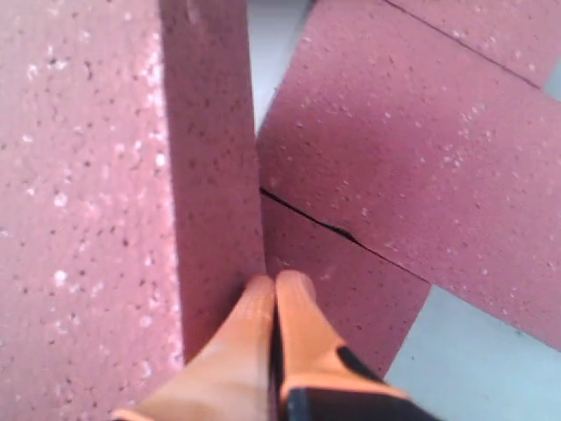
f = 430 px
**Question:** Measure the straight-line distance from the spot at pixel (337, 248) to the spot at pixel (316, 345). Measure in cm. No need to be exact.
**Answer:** Roughly 15 cm.

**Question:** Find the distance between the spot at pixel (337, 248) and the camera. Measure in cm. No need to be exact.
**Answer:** Roughly 23 cm.

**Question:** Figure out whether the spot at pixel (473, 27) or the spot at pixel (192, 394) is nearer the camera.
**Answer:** The spot at pixel (192, 394).

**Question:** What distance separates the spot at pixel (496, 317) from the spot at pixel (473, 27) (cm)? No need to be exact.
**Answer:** Roughly 15 cm.

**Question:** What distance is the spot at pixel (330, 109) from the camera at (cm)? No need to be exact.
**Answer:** Roughly 22 cm.

